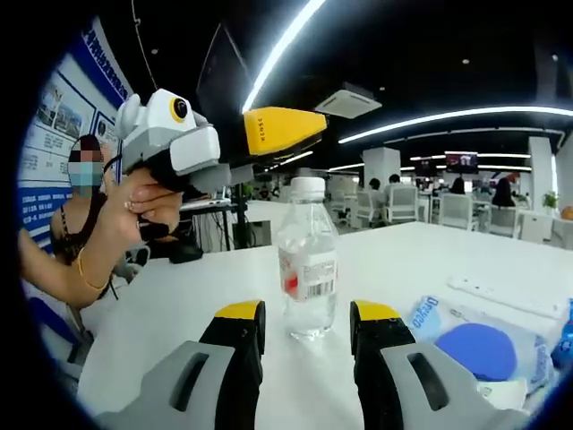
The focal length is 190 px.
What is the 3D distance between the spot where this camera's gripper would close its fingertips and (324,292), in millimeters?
49

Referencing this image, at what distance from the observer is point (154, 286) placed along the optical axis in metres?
0.275

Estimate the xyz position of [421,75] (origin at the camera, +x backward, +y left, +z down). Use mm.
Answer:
(-1856, -1792, -2161)

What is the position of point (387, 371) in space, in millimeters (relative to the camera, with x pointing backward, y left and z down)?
(-46, -29, 54)

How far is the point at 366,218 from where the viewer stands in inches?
131.80

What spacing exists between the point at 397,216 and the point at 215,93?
2745mm

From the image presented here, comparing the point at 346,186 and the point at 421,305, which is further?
the point at 346,186

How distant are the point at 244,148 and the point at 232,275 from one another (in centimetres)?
33.2

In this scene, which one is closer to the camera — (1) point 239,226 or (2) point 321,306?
(2) point 321,306

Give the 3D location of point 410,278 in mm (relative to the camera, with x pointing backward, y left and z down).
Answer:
(-323, -213, 120)

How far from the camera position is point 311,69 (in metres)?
2.203

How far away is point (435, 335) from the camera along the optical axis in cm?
13.7

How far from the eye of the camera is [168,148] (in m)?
0.095

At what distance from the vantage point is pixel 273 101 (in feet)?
10.466

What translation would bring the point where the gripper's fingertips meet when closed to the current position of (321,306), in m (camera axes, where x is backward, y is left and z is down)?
(-0.050, -0.007, 0.035)

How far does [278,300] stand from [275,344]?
0.335ft

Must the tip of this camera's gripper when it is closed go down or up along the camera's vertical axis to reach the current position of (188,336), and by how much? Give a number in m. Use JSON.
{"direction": "down", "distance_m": 0.093}

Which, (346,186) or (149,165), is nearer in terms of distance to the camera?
(149,165)

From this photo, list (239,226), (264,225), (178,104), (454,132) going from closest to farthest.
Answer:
(178,104)
(239,226)
(264,225)
(454,132)

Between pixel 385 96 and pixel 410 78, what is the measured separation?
715mm

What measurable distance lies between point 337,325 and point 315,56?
2.881 metres

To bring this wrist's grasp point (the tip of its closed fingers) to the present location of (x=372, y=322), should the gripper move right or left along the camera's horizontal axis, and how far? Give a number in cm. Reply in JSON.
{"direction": "right", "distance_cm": 2.2}

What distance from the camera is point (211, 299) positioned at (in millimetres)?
269

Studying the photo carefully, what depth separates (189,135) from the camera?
0.090 metres

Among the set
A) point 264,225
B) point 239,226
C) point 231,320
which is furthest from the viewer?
point 264,225

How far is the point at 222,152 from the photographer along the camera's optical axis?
0.332 ft

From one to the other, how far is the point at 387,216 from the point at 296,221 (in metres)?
2.939
